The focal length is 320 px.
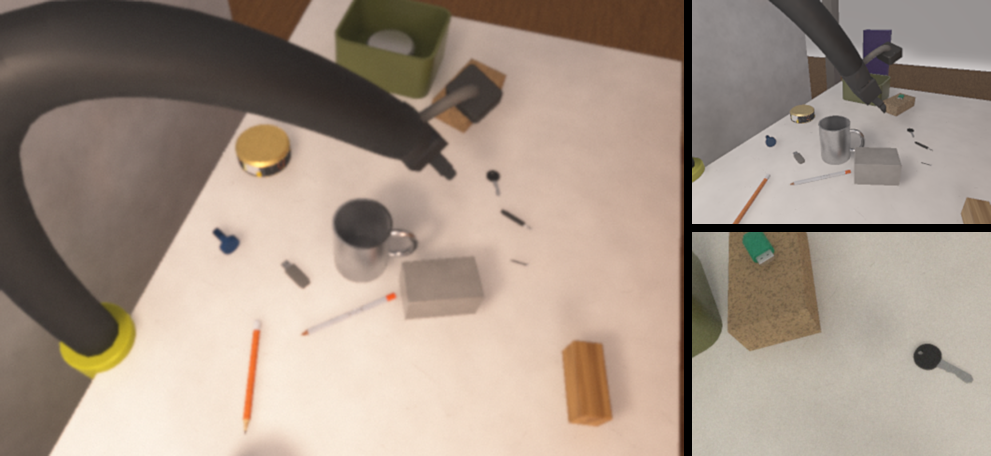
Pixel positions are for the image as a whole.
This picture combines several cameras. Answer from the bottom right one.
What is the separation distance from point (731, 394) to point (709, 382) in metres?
0.027

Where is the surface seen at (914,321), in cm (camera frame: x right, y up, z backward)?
(6.1, 1.9, -26.3)

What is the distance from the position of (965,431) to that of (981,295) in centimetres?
11.3

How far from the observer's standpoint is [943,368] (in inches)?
9.29

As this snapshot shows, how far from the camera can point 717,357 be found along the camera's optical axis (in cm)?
29.6

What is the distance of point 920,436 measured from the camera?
0.220m

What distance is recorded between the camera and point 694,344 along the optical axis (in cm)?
29.1

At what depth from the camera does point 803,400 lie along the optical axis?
25.5 centimetres

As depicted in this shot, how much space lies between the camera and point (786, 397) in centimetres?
26.0

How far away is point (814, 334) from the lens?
281 millimetres

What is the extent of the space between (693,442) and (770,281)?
14.7 cm

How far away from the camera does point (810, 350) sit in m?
0.275

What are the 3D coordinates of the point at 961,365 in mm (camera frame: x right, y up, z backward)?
(90, -17, -236)

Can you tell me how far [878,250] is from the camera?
0.308 metres

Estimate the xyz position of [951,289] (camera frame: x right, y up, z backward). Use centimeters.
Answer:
(9.3, 4.6, -26.9)
